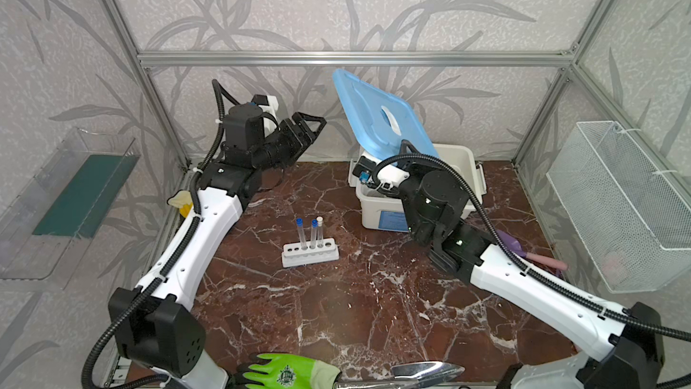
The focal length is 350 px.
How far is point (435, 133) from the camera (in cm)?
122.3
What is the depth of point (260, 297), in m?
0.927
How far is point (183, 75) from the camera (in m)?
1.031
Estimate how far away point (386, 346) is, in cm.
84.6
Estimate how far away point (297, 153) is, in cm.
68.1
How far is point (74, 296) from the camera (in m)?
0.775
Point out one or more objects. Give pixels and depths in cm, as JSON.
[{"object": "green work glove", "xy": [308, 380], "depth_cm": 78.6}, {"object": "white wire mesh basket", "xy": [633, 238], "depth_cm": 78.6}, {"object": "white test tube rack", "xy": [294, 254], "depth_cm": 96.6}]
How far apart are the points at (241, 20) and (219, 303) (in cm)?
74.2
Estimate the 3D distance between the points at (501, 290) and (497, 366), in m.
0.433
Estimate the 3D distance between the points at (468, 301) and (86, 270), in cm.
93.8
